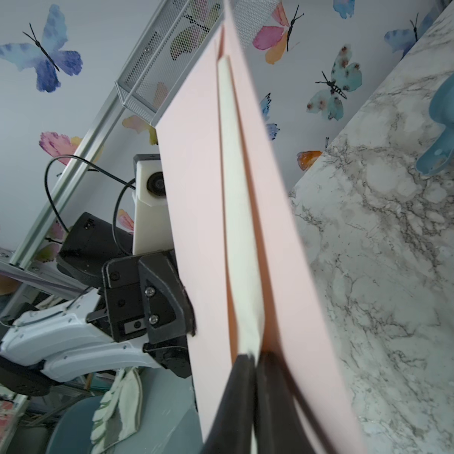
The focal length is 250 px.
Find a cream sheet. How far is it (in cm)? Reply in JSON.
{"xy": [236, 235], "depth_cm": 8.9}
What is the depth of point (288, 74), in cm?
56.5
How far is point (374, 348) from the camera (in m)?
0.288
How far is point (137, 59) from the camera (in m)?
0.448
